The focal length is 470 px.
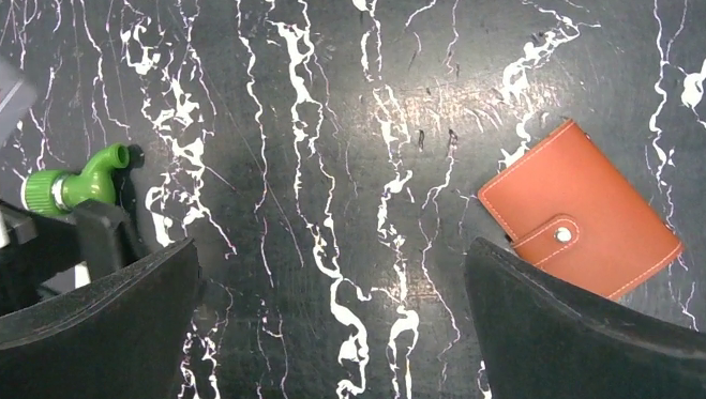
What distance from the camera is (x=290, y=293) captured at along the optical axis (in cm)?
35.6

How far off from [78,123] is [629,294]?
44.0 centimetres

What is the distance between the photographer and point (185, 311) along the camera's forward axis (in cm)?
13.6

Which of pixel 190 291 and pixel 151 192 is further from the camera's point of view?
pixel 151 192

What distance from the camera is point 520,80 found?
0.314 metres

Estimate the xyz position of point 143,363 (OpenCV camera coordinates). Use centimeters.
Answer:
(-4.8, 3.8, 10.5)

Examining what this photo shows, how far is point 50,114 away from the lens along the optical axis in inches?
15.32

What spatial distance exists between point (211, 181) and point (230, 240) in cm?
4.9

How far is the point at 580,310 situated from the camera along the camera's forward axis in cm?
9.0

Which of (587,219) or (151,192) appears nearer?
(587,219)

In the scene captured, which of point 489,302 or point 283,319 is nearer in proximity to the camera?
point 489,302

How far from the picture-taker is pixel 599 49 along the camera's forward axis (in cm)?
30.3

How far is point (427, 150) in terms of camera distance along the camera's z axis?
329 mm

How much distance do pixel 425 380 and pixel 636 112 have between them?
0.231 m

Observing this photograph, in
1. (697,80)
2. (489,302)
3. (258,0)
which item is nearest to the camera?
(489,302)

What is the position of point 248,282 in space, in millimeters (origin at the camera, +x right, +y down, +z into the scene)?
(-82, 65, 363)

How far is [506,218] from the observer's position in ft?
1.003

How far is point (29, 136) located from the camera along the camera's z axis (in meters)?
0.395

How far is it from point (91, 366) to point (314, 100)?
28.0 cm

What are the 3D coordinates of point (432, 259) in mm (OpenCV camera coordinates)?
(56, 42, 333)

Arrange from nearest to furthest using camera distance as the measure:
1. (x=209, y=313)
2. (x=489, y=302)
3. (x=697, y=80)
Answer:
1. (x=489, y=302)
2. (x=697, y=80)
3. (x=209, y=313)

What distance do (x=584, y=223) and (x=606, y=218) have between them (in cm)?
1.3

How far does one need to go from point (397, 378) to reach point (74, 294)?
28.9cm
